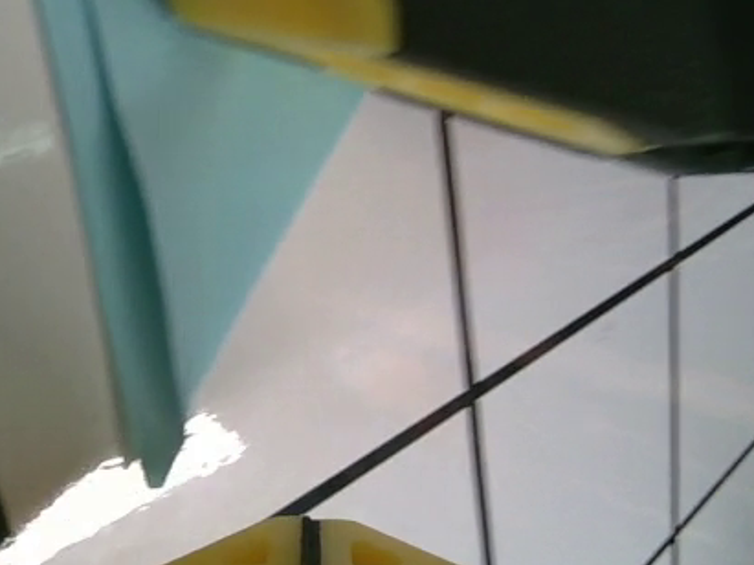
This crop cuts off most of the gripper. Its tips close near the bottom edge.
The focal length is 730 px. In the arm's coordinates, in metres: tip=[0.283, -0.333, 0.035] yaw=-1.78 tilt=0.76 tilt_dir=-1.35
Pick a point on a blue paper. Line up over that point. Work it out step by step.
Blue paper: at (200, 138)
Where the gripper would land: (187, 479)
Offset right in the image ≈ 0.004 m
Offset up in the image ≈ 0.054 m
Image right, in the arm's axes = (cos(yaw), sin(yaw)) = (cos(-1.78), sin(-1.78)) = (-0.208, -0.978)
Image up, in the arm's axes = (-sin(yaw), cos(yaw)) = (0.978, -0.208)
Move = offset right * image right + offset up * image up = 0.004 * (-0.208, -0.978) + 0.054 * (0.978, -0.208) = (0.052, -0.015) m
Goal = tip + move = (0.283, -0.333) + (0.052, -0.015) = (0.335, -0.348) m
Distance to move = sqrt(0.052^2 + (-0.015)^2) = 0.054 m
Lined up before the move (within 0.02 m)? 0.054 >= 0.02, so no
